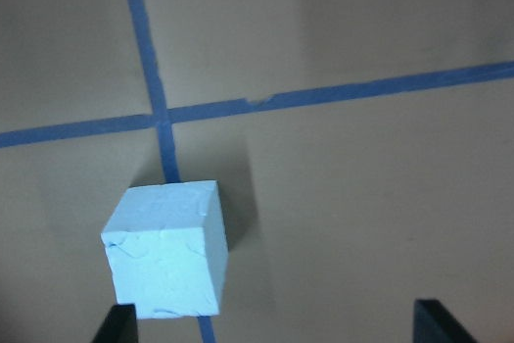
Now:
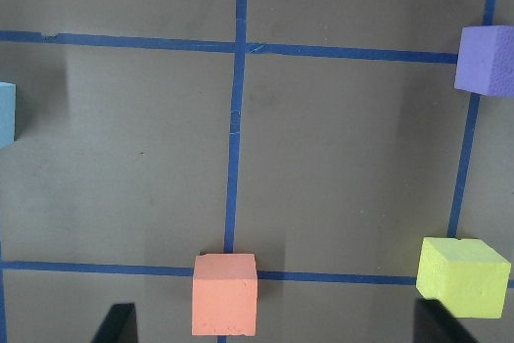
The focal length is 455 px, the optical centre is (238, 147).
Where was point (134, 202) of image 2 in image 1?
[405, 304]
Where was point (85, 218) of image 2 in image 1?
[336, 331]
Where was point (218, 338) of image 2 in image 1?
out of view
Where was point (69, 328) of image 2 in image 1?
out of view
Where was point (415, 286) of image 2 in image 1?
out of view
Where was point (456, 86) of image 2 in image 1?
out of view
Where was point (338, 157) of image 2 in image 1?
out of view
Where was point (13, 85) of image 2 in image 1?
[214, 182]
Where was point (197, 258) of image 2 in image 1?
out of view
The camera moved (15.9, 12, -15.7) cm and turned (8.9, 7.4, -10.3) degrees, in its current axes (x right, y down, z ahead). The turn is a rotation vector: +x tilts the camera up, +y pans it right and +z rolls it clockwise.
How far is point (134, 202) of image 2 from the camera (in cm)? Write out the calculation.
In image 1: (405, 304)
Lens distortion: small
Without the rotation = (405, 304) rotated by (-8.9, -7.4, 10.3) degrees = (313, 405)
Parallax in y = 405 − 202 = 203 px
Pixels from centre = 405 − 147 = 258 px
Depth = (focal length × move down − pixels from centre × move ahead) ÷ parallax = (455 × 12 − 258 × (-15.7)) ÷ 203 = (5460 − (-4050.6)) ÷ 203 = 9510.6 ÷ 203 = 46.9 cm
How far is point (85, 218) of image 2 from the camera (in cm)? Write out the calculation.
In image 1: (336, 331)
Lens distortion: small
Without the rotation = (336, 331) rotated by (-8.9, -7.4, 10.3) degrees = (238, 426)
Parallax in y = 426 − 218 = 208 px
Pixels from centre = 426 − 147 = 279 px
Depth = (focal length × move down − pixels from centre × move ahead) ÷ parallax = (455 × 12 − 279 × (-15.7)) ÷ 208 = (5460 − (-4380.3)) ÷ 208 = 9840.3 ÷ 208 = 47.3 cm
